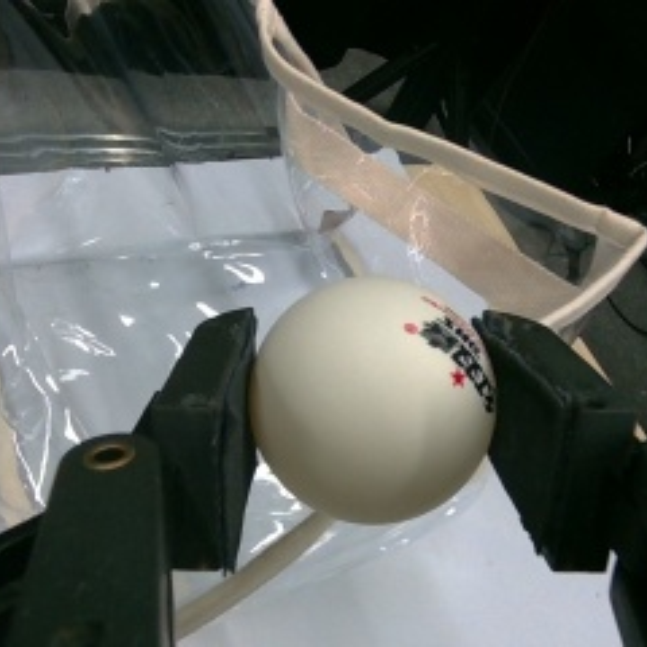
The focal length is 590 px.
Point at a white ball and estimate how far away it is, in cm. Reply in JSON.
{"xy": [370, 400], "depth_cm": 8.0}
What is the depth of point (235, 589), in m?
0.119
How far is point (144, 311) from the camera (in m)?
0.351
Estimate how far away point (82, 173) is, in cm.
38.3
